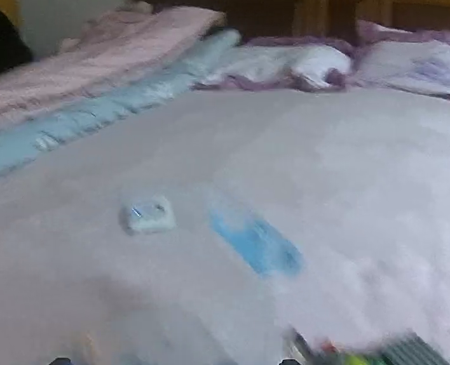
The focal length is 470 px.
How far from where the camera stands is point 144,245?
594mm

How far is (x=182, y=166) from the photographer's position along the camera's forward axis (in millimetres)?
880

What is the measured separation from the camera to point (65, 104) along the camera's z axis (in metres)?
1.19

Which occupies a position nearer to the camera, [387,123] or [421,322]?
[421,322]

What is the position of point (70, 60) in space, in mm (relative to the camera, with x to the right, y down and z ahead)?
(-472, -395, 1404)

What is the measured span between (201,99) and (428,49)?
845 mm

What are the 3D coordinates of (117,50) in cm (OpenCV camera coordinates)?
(-33.7, -43.9, 148.6)

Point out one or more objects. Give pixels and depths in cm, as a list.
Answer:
- lid [255, 242]: 36.9 cm

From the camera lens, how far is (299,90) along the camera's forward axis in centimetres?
149.6

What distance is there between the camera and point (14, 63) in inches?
99.20

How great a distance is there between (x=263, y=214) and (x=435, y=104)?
901 millimetres

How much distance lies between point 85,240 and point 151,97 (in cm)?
88.9

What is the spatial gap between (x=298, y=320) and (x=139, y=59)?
4.042ft

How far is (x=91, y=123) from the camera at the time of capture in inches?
48.13

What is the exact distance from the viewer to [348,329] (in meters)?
0.43

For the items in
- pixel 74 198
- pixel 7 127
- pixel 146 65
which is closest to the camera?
pixel 74 198

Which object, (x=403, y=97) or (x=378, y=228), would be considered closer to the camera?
(x=378, y=228)

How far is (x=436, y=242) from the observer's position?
0.57 meters
